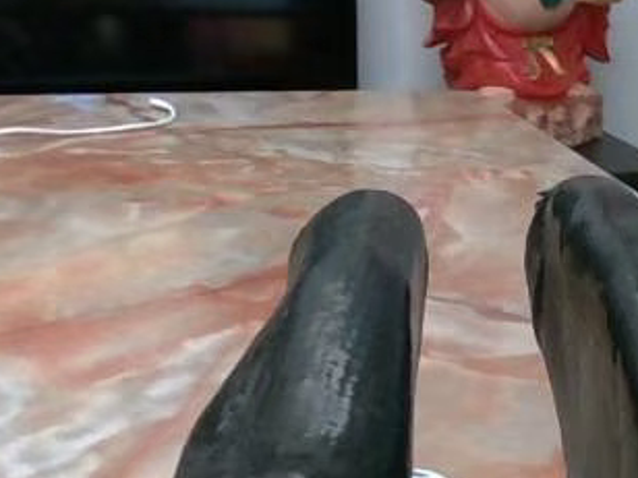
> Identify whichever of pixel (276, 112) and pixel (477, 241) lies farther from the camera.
pixel (276, 112)
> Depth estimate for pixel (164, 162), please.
about 0.665 m
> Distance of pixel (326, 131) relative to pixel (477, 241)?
about 0.288 m
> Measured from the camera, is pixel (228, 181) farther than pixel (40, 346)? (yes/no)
yes
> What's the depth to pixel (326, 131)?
about 0.770 m
